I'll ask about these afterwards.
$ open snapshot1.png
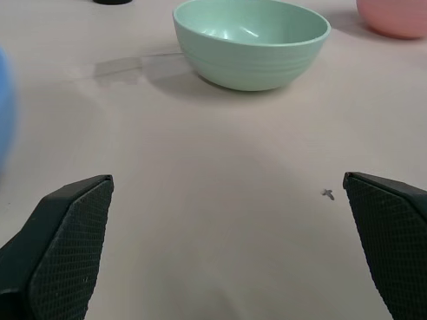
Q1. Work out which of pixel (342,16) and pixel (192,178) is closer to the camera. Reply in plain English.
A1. It looks like pixel (192,178) is nearer.

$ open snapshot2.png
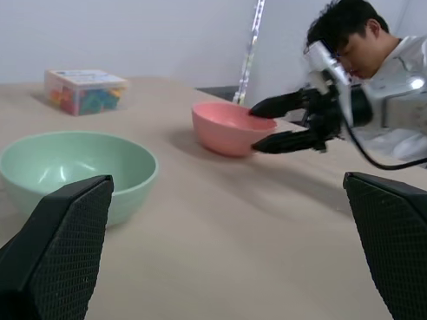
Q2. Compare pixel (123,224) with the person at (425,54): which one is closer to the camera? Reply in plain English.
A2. Going with pixel (123,224).

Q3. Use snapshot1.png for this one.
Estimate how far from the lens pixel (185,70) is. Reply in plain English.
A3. Pixel (185,70) sits about 332 millimetres away.

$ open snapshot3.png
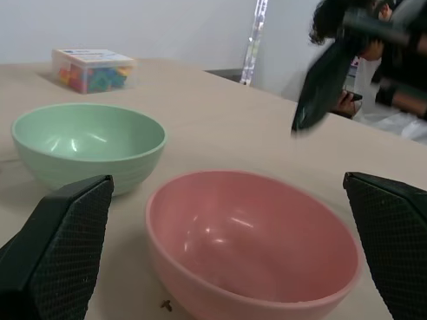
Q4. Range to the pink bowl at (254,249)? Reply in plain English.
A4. The pink bowl at (254,249) sits about 269 millimetres away.

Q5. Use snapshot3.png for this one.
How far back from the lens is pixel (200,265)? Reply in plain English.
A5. Pixel (200,265) sits about 249 millimetres away.

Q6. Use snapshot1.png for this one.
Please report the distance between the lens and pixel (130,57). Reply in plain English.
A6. The depth is 349 millimetres.

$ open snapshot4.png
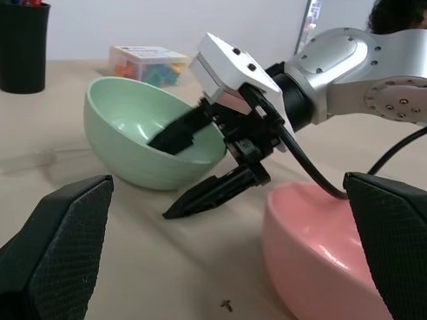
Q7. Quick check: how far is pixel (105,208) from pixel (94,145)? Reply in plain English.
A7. Just about 187 millimetres.

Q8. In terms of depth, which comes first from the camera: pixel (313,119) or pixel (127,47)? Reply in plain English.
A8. Closer: pixel (313,119)

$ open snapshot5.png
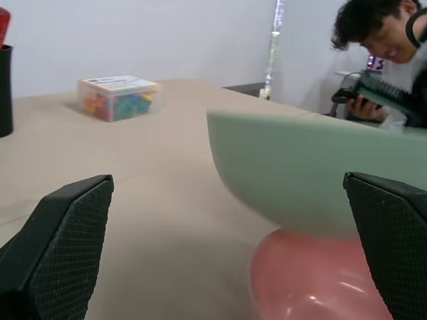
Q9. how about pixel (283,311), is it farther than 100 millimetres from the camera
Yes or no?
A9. yes

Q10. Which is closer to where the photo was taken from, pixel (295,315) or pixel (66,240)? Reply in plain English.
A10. It looks like pixel (66,240) is nearer.

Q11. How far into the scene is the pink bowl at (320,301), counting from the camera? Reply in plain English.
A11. I'd estimate 232 millimetres.

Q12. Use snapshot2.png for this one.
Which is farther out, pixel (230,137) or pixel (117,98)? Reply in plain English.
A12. Pixel (117,98) sits farther back.

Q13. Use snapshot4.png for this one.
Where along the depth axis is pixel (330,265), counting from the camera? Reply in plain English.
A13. Roughly 146 millimetres from the viewpoint.

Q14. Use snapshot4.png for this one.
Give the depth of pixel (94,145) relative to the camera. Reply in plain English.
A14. Approximately 269 millimetres.

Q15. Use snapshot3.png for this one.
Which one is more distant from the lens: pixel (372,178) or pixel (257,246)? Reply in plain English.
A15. Pixel (257,246) sits farther back.

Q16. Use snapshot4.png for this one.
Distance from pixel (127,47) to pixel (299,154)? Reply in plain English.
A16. Best guess: 494 millimetres.

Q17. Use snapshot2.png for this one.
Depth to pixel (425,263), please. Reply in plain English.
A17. 69 millimetres, roughly.

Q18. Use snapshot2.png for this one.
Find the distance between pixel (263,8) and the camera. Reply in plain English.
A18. Estimated at 1227 millimetres.

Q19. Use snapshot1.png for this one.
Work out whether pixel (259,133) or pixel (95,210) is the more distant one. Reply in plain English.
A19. The more distant is pixel (259,133).

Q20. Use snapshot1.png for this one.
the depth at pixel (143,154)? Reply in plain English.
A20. I'd say 230 millimetres.

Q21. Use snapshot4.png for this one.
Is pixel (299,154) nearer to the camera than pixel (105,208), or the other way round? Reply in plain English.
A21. That's pixel (105,208).

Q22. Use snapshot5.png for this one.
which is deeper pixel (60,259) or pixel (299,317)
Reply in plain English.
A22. Farther: pixel (299,317)

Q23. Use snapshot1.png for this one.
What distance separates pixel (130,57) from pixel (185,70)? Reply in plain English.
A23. About 63 millimetres apart.

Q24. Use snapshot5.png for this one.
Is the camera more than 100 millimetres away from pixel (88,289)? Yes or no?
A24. no

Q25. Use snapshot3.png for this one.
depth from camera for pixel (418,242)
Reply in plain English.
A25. 71 millimetres or so.

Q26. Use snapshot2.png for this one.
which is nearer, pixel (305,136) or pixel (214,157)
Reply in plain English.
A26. Pixel (305,136) sits closer.

